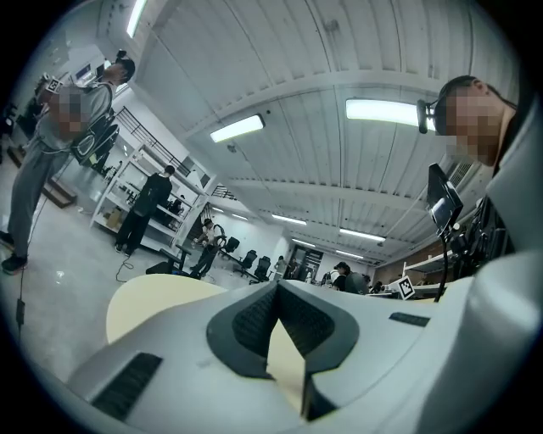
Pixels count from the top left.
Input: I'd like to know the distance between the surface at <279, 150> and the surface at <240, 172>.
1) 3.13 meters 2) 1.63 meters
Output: 2
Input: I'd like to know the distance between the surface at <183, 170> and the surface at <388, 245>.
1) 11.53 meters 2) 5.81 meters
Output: 1
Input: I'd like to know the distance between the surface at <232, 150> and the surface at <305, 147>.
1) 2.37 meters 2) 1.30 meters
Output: 2
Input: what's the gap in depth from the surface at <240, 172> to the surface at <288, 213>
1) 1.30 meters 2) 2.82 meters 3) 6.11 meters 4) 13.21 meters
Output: 1
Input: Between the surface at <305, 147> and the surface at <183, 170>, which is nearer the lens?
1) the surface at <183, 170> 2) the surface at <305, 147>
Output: 2
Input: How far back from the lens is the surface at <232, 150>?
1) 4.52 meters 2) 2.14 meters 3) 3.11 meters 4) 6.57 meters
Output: 2
